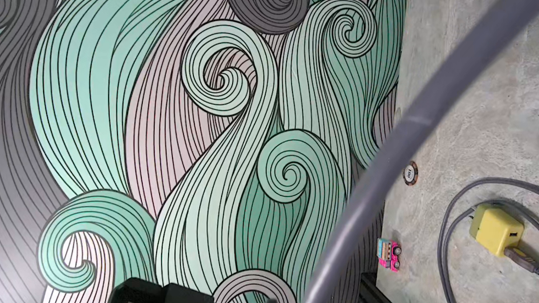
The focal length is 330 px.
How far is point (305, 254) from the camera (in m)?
0.66
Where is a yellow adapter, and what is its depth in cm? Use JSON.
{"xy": [496, 228], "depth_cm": 37.1}
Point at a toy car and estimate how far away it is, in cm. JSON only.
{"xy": [389, 251], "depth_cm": 56.5}
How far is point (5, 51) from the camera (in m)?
0.51
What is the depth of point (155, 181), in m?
0.58
